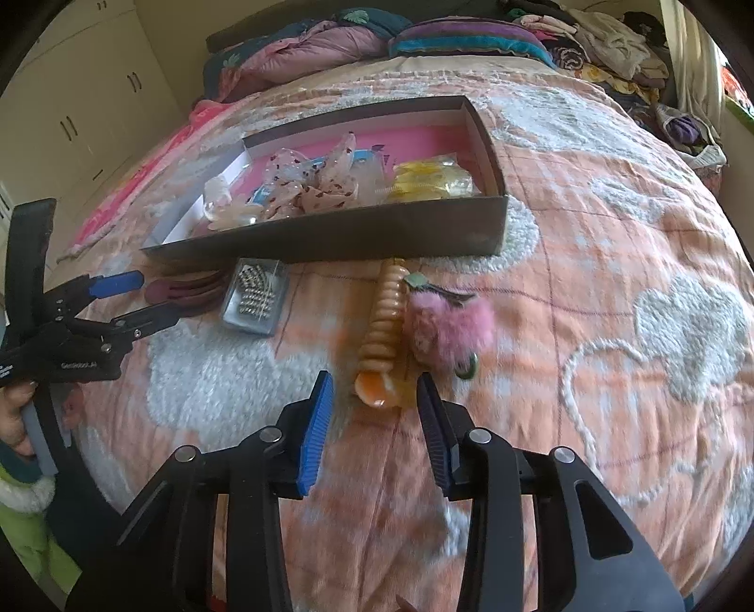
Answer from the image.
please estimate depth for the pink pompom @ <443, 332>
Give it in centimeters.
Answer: 11.3 centimeters.
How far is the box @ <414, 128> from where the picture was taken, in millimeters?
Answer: 281 millimeters.
